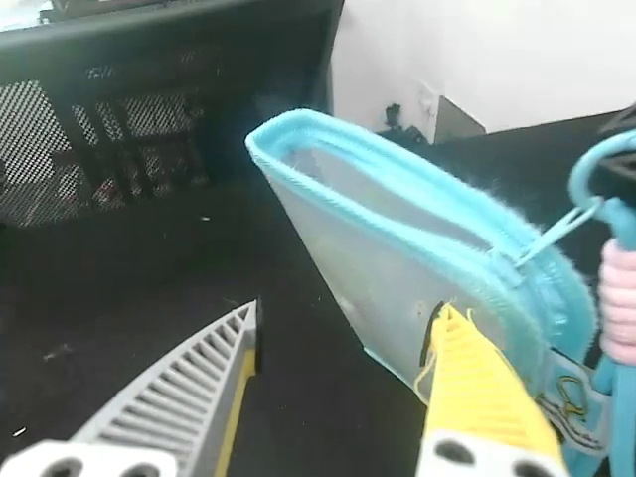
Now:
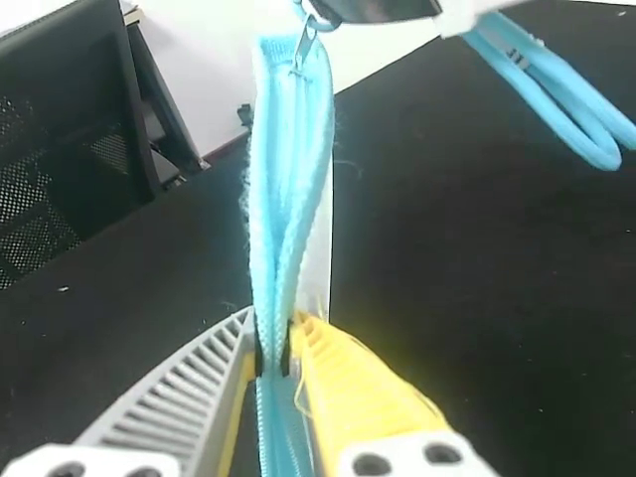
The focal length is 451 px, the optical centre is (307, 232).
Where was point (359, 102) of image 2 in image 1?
[515, 158]
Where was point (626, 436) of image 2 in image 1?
out of view
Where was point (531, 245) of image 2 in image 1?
out of view
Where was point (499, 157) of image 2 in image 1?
out of view
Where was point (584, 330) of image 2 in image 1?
out of view
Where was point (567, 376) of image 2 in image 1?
out of view
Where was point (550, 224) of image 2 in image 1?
out of view
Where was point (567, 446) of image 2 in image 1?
out of view
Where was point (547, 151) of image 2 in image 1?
out of view
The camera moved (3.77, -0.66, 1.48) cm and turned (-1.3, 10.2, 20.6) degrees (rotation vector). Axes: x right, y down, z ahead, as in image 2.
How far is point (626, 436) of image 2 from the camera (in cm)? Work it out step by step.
In image 1: out of view, so can't triangulate
Depth by eye ≈ 23.4 cm
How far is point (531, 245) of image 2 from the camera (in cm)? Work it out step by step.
In image 1: out of view, so can't triangulate
Depth by eye ≈ 33.7 cm
